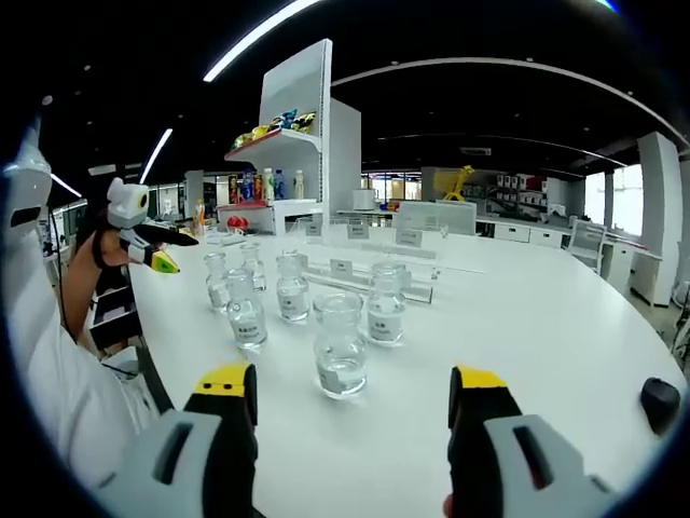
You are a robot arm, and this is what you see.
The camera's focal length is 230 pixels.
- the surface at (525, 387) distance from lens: 6.0 inches
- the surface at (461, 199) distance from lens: 94.3 inches
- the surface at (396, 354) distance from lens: 9.4 inches
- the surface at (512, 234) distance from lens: 74.9 inches
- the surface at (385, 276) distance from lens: 9.8 inches
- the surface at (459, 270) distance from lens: 20.6 inches
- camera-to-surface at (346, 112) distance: 122.7 inches
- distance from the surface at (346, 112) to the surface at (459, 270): 140.2 inches
